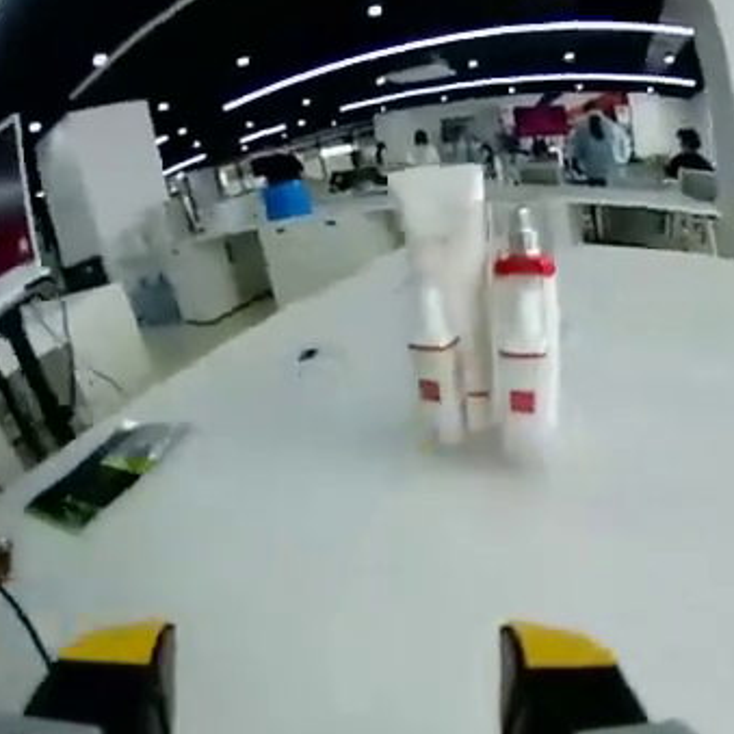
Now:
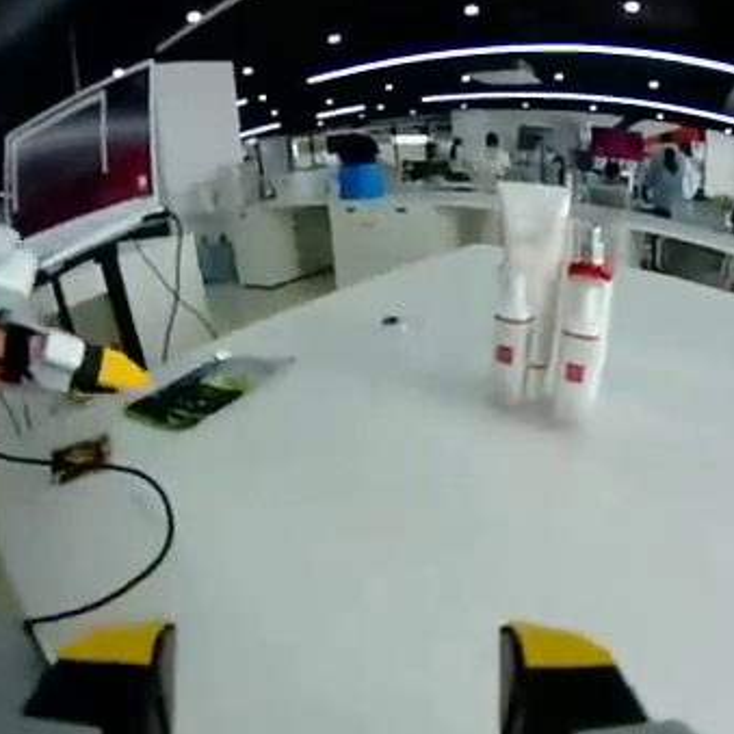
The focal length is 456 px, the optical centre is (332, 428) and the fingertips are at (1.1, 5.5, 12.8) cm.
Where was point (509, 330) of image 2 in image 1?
[430, 359]
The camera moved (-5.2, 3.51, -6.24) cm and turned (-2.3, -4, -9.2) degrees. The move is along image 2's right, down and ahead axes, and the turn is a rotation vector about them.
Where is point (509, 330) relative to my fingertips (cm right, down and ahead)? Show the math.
In image 1: (430, 359)
Lens distortion: too large to triangulate
Depth ~ 32.7 cm
Right of the camera ~ 13.7 cm
Down from the camera ~ -7.6 cm
From the fingertips = (right, down, depth) - fingertips = (13.7, -7.6, 32.7) - (1.1, 5.5, 12.8) = (12.6, -13.1, 19.9) cm
Would the fingertips close on that exact spot? no
